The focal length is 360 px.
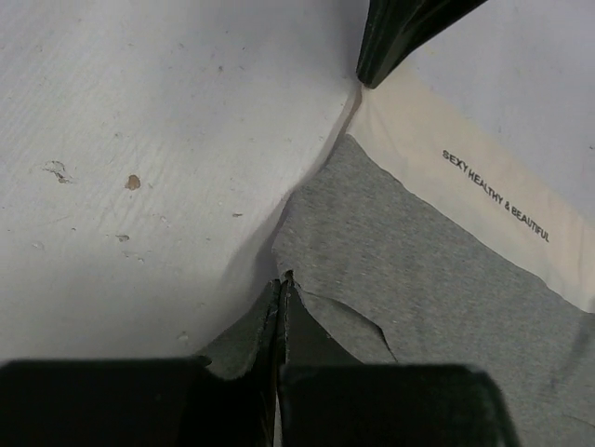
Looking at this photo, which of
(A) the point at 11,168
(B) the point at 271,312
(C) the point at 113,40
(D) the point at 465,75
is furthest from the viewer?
(D) the point at 465,75

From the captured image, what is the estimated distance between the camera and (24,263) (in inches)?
5.25

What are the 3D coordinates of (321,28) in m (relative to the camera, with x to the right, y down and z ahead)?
(0.010, -0.115, 0.209)

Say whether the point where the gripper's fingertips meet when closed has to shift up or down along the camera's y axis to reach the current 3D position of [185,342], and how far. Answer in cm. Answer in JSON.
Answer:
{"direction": "down", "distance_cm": 2.6}

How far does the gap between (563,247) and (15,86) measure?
1.220 ft

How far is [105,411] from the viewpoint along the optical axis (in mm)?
31

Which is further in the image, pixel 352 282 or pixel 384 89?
pixel 384 89

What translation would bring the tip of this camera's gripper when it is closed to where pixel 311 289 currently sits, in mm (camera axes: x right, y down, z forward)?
(12, 7, 37)

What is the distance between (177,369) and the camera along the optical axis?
0.033 metres

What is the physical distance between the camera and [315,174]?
0.196 meters

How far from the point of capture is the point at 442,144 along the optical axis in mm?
243

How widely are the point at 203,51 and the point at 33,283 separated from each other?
125 mm

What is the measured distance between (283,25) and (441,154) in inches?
5.06

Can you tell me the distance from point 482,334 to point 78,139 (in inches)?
10.08

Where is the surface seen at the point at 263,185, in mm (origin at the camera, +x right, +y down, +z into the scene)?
(-20, -20, 181)

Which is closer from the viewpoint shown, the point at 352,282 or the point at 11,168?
the point at 11,168

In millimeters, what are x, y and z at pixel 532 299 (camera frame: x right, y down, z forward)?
(172, 55, 270)

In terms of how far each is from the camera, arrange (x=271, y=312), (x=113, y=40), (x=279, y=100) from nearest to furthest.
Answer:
1. (x=271, y=312)
2. (x=113, y=40)
3. (x=279, y=100)

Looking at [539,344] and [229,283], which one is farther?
[539,344]

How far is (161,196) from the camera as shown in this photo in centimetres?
15.8

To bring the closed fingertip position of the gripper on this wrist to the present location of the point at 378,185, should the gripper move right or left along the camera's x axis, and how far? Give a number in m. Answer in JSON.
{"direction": "right", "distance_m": 0.053}

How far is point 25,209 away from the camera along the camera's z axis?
13.5 centimetres

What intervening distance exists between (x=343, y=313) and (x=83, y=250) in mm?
125

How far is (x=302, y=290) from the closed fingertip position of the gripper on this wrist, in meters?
0.037

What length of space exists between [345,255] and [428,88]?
0.438 feet

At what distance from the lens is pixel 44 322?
134 mm

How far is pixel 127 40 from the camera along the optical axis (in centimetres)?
15.9
